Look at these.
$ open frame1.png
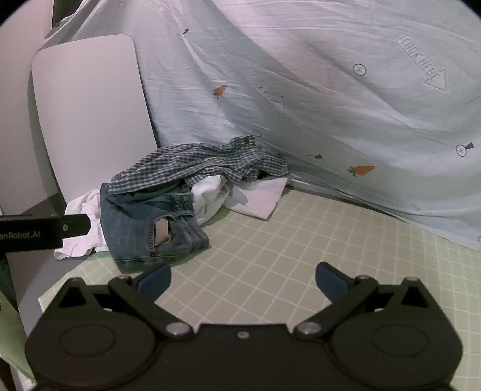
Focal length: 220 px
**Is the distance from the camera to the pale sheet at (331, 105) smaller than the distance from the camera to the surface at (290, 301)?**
No

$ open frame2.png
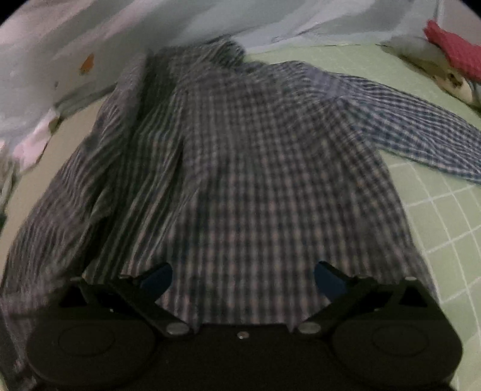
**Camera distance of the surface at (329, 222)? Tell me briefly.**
Estimated at 17.7 centimetres.

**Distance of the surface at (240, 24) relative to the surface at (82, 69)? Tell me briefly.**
I'd say 37.0 centimetres.

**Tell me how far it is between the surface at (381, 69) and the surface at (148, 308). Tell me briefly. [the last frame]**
It comes to 48.0 centimetres.

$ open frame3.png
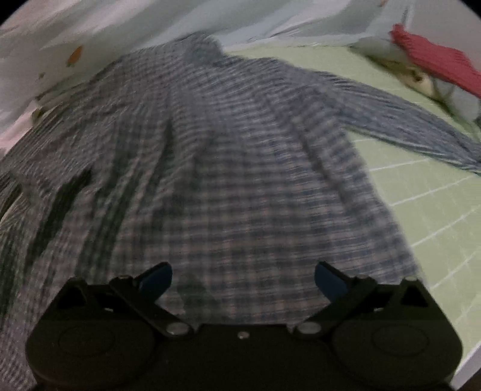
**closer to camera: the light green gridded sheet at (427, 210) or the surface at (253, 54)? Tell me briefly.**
The light green gridded sheet at (427, 210).

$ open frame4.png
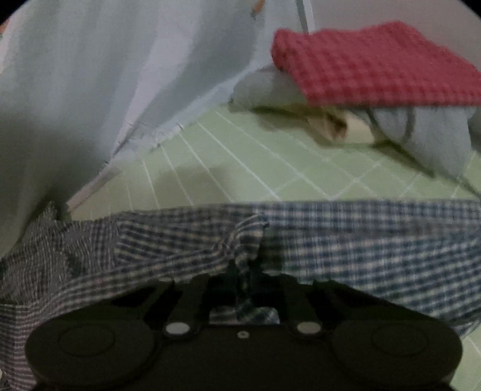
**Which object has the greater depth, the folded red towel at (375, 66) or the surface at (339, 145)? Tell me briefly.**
The more distant is the surface at (339, 145).

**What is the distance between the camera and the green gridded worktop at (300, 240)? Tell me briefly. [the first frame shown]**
I'd estimate 44.9 centimetres.

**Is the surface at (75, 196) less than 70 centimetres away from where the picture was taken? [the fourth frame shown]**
Yes

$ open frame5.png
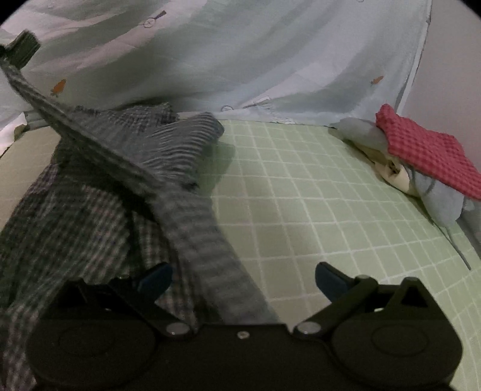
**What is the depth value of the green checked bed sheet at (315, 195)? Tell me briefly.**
The green checked bed sheet at (315, 195) sits about 31.2 centimetres away.

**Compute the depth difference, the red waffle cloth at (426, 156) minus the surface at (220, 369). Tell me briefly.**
by 25.0 centimetres

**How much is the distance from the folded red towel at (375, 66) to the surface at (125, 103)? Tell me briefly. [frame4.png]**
Roughly 35.8 centimetres in a straight line.

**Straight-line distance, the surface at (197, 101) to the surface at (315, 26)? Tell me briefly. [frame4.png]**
Looks like 32.3 centimetres.

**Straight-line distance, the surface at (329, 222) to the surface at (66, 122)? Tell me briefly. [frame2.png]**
Close to 69.8 centimetres.

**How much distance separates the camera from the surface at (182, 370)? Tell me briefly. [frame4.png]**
The surface at (182, 370) sits about 3.9 centimetres away.

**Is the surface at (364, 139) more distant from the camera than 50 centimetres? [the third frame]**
No

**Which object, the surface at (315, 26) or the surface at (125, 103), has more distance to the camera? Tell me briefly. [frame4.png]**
The surface at (315, 26) is the farther one.

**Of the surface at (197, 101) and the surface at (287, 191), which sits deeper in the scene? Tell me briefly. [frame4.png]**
The surface at (197, 101) is further.

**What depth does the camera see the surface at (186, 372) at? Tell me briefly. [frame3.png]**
That's 3.8 centimetres.

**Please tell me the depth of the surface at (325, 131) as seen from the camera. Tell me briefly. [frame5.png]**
Its depth is about 50.7 centimetres.

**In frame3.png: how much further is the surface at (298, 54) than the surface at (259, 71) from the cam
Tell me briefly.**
Something like 7.5 centimetres.

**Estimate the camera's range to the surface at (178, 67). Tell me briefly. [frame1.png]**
Around 60.5 centimetres.

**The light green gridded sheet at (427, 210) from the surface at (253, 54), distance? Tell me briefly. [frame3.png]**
approx 44.4 centimetres

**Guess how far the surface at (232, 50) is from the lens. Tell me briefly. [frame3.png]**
Somewhere near 42.6 centimetres.

